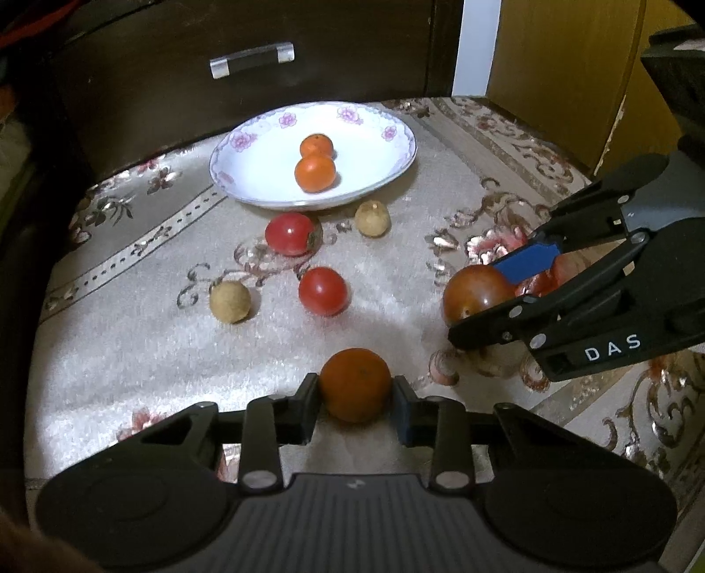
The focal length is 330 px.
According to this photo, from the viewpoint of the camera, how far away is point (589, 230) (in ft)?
0.46

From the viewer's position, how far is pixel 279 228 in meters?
0.21

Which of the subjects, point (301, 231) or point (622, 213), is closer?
point (622, 213)

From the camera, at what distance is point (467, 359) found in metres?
0.18

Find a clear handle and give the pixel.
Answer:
(252, 60)

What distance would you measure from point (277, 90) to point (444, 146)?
0.20m

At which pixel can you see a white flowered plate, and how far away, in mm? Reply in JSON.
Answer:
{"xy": [379, 146], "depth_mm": 289}

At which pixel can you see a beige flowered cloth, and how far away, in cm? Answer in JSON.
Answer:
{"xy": [132, 335], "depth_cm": 18.9}

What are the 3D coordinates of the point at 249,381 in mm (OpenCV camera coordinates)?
(-59, 42, 174)

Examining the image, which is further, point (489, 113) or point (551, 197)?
point (489, 113)

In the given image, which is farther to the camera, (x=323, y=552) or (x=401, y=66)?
(x=401, y=66)

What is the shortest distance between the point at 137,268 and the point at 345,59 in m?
0.32

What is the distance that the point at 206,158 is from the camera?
30.4 cm

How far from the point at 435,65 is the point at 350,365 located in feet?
1.37

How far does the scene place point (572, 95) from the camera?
0.54m

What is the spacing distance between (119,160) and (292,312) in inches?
12.37

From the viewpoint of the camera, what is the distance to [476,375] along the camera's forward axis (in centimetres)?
17.4

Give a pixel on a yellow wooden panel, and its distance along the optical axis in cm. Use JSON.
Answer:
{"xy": [559, 66], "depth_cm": 52.6}

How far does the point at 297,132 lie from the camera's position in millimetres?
309

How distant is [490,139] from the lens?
1.064 feet

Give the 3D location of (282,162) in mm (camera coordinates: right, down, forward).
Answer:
(-68, -135, 284)
